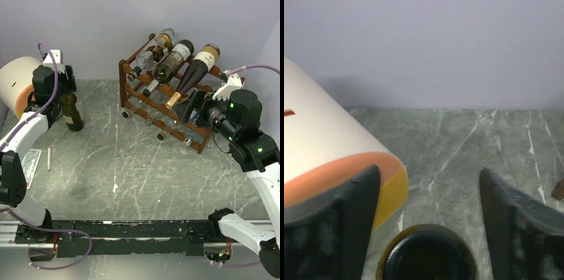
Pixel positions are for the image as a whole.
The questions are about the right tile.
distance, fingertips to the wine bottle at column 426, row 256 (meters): 0.065
